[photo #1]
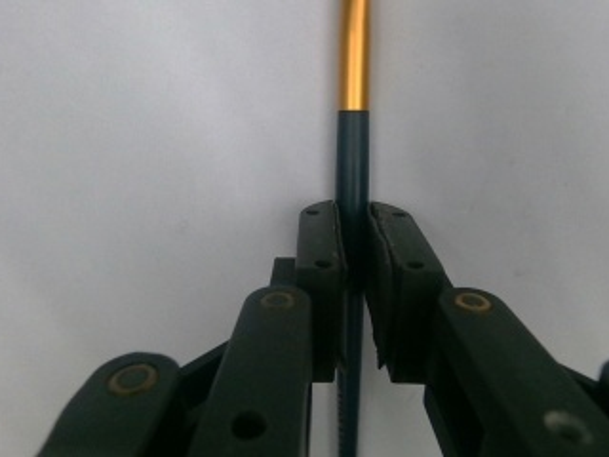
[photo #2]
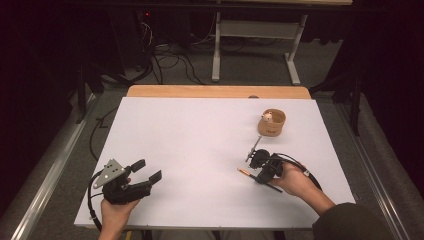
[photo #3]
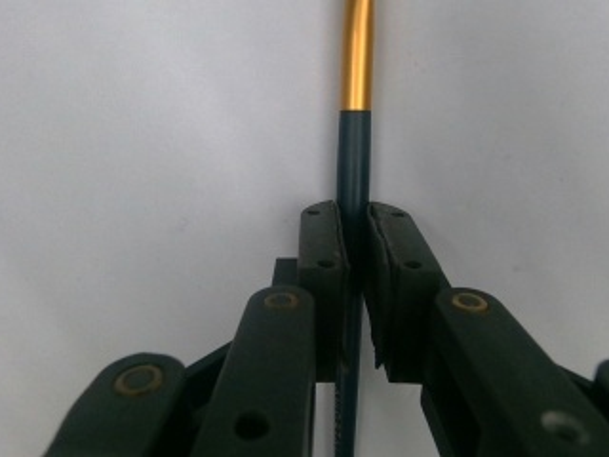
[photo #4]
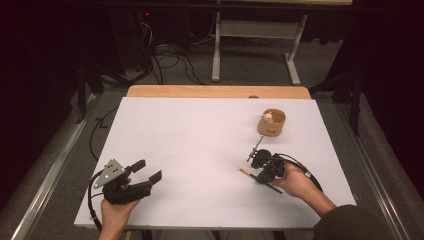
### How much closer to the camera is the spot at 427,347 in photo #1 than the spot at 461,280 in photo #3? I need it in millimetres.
34 mm.

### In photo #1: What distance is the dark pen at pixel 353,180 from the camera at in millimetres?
95 mm.

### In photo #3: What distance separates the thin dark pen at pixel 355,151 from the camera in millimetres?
97 mm.

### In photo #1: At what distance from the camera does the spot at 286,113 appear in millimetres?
102 mm.

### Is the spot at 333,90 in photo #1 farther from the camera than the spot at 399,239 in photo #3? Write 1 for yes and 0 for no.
1

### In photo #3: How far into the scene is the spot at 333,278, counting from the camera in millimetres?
73 mm.

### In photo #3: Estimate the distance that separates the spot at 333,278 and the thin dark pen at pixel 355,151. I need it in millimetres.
37 mm.

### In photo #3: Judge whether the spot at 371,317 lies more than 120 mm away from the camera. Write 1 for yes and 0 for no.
0

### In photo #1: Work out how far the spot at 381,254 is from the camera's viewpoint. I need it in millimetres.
79 mm.

